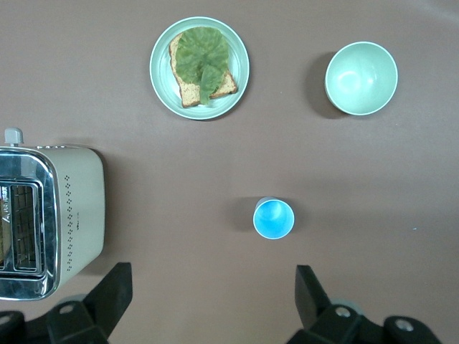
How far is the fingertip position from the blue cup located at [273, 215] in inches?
17.3 inches
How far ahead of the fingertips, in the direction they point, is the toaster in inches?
10.6 inches
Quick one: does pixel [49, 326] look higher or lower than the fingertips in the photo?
Lower
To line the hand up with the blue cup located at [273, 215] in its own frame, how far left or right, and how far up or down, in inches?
Right: 3.9 inches, down: 2.4 inches
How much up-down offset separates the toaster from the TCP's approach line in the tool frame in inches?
Up: 0.9 inches
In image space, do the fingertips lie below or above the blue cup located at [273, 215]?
Below
